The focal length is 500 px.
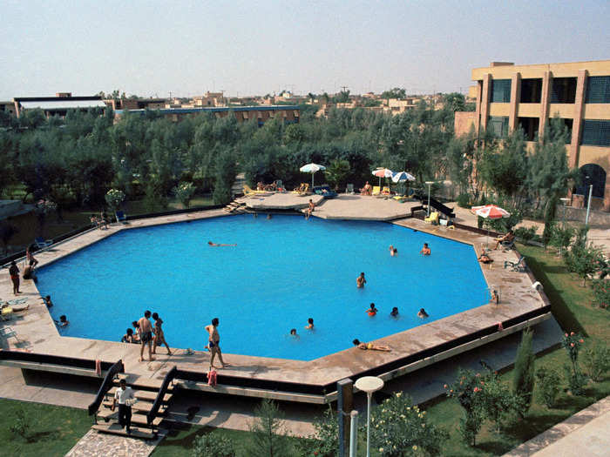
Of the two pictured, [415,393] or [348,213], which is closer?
[415,393]

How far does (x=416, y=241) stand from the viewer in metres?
26.2

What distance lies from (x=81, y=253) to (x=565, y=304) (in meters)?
21.6

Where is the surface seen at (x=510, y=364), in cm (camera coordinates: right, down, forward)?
(593, 393, 1442)

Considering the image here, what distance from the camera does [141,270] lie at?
913 inches

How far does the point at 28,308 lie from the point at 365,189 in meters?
23.7

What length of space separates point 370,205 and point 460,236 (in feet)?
25.2

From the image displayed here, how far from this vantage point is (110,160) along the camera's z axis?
34.5m

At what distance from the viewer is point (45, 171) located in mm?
31188

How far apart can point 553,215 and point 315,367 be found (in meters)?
17.2

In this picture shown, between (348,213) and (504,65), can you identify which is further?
(504,65)

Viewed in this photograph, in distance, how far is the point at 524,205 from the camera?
30250 millimetres

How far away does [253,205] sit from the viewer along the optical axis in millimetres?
32000

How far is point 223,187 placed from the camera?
3541 centimetres

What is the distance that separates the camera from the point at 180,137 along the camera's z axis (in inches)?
1906

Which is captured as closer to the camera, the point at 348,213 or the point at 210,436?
the point at 210,436

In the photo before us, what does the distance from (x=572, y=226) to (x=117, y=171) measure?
98.6 feet

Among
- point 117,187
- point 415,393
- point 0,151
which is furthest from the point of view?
point 117,187

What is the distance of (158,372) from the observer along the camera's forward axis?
13.1 m

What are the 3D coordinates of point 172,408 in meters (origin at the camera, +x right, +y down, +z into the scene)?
(-3.34, 4.56, 12.62)

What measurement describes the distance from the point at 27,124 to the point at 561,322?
53.6m

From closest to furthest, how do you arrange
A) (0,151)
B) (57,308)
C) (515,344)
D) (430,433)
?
1. (430,433)
2. (515,344)
3. (57,308)
4. (0,151)

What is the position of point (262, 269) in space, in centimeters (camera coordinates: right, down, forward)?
(-194, 188, 2292)
